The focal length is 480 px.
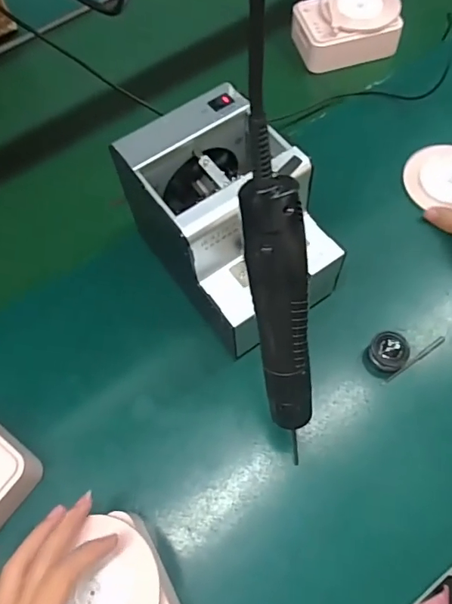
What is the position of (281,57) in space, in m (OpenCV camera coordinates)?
(0.074, -0.326, 0.638)

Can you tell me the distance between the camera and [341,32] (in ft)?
1.997

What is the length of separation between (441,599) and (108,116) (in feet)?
2.346

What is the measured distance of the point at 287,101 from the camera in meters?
0.607

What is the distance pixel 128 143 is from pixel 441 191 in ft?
1.154

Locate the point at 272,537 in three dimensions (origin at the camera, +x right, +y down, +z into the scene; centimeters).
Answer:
(4.3, 21.9, 44.5)

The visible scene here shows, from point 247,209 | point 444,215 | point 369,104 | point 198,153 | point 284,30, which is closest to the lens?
point 247,209

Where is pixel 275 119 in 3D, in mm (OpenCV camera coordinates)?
(62, -226, 596)

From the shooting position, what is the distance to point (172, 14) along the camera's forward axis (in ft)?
2.839

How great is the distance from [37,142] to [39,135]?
0.016 m

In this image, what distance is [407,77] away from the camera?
61.1 centimetres

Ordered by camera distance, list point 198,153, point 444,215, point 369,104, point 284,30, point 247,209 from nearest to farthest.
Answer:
1. point 247,209
2. point 198,153
3. point 444,215
4. point 369,104
5. point 284,30

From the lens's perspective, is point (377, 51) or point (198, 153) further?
point (377, 51)

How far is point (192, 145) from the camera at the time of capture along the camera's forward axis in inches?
16.35

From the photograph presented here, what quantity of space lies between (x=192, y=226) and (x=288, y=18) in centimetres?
46.2

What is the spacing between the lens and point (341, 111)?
0.598 meters

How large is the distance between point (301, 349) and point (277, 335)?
0.024 m

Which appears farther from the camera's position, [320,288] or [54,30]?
[54,30]

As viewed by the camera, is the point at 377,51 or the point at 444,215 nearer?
the point at 444,215

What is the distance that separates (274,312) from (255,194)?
0.083 meters

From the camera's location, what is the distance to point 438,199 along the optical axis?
1.762 ft

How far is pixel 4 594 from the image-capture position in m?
0.325

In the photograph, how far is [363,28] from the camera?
60.9 cm
